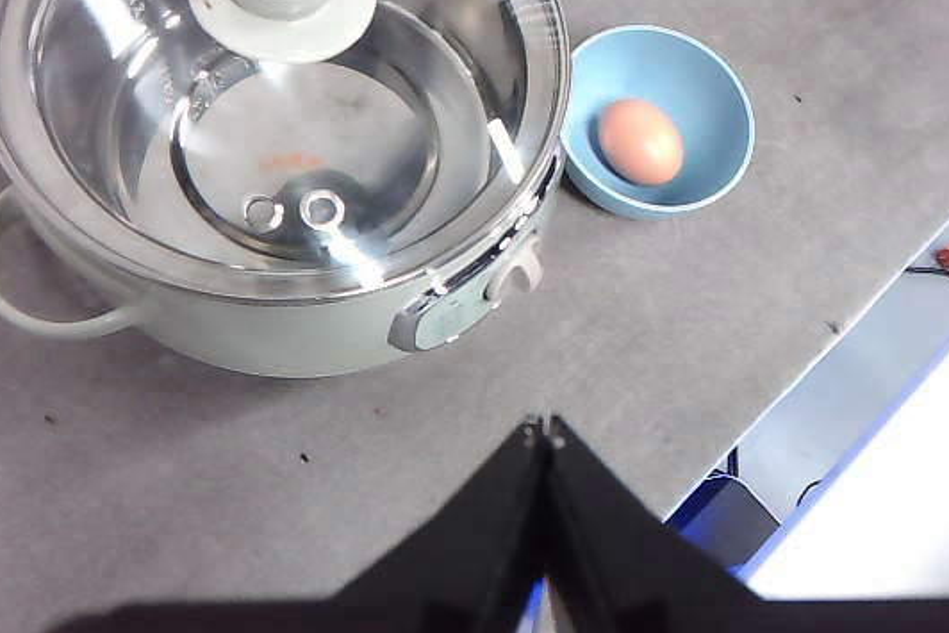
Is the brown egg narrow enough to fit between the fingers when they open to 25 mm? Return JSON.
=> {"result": false}
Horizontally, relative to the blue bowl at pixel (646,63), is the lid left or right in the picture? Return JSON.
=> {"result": "left"}
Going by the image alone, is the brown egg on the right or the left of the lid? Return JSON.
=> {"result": "right"}
